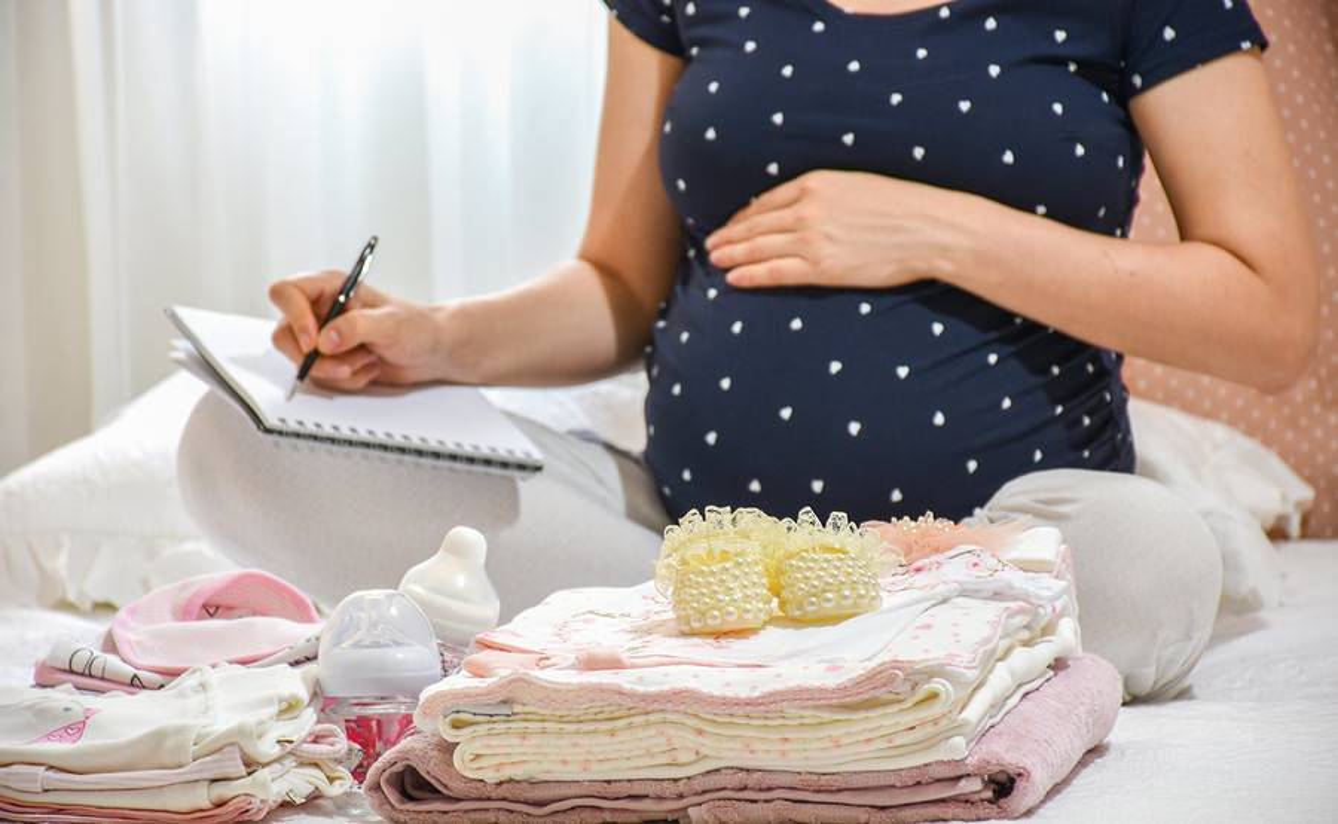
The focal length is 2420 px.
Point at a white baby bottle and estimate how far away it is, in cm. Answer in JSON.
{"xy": [376, 670], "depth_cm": 97.6}
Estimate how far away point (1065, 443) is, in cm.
127.6
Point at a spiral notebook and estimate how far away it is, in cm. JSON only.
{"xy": [348, 414], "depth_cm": 129.2}
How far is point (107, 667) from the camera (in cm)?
104.7
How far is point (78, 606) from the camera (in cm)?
149.9
